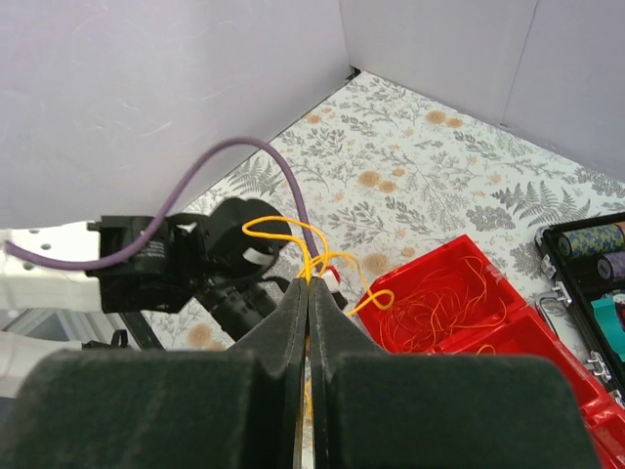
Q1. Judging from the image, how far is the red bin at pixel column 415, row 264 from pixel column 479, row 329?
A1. Around 0.114 meters

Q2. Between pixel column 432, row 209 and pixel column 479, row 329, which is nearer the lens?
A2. Pixel column 479, row 329

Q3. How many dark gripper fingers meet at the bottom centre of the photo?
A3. Two

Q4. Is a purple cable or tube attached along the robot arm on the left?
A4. Yes, it is

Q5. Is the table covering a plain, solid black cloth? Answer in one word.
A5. No

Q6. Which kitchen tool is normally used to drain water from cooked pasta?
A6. A colander

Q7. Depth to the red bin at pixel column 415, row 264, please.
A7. Around 0.511 meters

